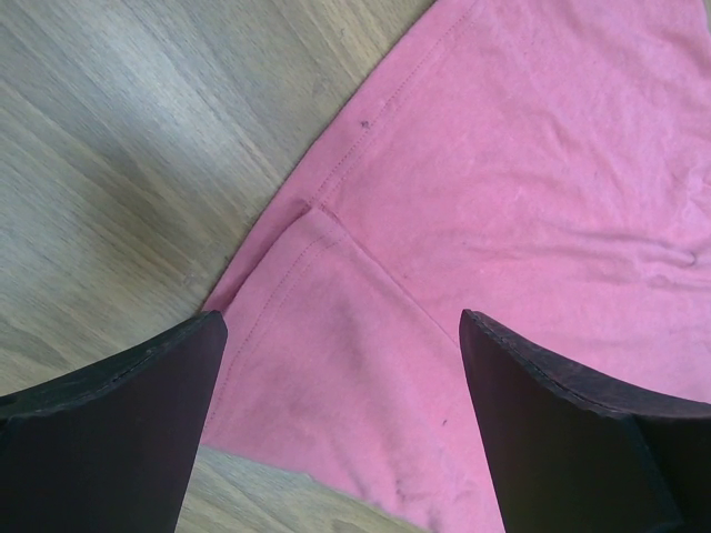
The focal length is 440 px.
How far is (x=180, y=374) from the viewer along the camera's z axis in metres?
0.115

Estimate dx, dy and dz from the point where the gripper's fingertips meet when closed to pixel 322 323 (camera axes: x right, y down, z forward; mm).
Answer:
(-12, 9, 70)

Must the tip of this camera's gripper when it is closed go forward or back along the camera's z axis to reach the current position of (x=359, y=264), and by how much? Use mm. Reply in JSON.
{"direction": "forward", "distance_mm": 71}

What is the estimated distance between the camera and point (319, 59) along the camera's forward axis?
18.8 centimetres

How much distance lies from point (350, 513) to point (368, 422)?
2.40 inches

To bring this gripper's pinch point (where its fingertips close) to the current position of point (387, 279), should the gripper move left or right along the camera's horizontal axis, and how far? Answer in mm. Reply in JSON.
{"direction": "right", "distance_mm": 21}

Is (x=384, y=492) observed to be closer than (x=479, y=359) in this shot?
No

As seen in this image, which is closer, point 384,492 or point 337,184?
point 337,184

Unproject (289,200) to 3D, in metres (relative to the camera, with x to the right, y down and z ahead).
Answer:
(-0.031, -0.033, 0.197)

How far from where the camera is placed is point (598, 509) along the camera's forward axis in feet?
0.232

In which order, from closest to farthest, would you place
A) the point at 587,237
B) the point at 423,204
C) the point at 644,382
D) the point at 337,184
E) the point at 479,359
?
the point at 479,359, the point at 337,184, the point at 423,204, the point at 587,237, the point at 644,382

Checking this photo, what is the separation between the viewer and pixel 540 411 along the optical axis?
0.088 meters

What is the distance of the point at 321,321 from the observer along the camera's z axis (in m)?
0.219

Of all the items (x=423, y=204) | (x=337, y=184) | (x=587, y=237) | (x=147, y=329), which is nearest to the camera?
(x=147, y=329)

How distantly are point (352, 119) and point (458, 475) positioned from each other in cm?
23.8

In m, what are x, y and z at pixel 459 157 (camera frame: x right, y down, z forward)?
(0.054, -0.062, 0.232)

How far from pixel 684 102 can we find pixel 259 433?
0.357 m

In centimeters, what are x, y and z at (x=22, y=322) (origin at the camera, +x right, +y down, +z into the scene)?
(-12.8, 1.9, 16.3)

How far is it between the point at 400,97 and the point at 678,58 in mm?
221

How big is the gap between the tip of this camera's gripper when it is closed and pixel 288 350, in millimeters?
74

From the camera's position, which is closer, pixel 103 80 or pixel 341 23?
pixel 103 80

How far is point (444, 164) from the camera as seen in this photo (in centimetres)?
22.9

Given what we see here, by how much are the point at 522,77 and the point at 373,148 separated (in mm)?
101

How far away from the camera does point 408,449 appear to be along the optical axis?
0.871 ft

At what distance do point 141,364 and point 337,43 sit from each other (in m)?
0.158

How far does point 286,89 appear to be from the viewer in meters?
0.185

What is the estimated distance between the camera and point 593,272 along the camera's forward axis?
0.304m
